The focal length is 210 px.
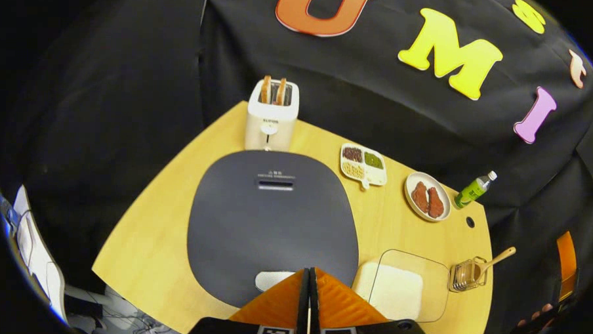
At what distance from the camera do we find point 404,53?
0.504m

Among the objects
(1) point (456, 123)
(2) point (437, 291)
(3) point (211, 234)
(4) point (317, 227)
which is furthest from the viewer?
(1) point (456, 123)

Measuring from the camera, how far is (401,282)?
0.351 meters

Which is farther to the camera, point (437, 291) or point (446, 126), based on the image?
point (446, 126)

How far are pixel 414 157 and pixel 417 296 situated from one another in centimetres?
60.7

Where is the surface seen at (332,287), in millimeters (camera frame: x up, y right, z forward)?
(-82, 20, 106)

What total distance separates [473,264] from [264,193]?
0.521 metres

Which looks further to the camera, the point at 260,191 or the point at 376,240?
the point at 376,240

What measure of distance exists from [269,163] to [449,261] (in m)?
0.559

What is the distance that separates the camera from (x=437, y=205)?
53.3cm

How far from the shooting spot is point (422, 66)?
510mm

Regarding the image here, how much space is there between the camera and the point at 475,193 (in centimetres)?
49.6

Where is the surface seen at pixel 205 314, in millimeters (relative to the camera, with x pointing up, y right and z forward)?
(-294, -177, 262)

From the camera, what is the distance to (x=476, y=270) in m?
0.301

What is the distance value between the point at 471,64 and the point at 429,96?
222 millimetres

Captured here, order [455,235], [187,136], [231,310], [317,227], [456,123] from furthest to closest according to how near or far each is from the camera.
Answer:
[187,136], [456,123], [455,235], [231,310], [317,227]

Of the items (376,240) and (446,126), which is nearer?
(376,240)

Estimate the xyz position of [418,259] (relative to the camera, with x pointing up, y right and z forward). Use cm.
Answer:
(-25.8, 29.7, 40.7)

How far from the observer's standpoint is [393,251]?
0.416m

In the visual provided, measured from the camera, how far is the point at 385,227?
46.6 cm

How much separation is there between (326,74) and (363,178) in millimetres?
406

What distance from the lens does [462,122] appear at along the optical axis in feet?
1.863

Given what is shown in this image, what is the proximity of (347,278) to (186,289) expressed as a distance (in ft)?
1.000
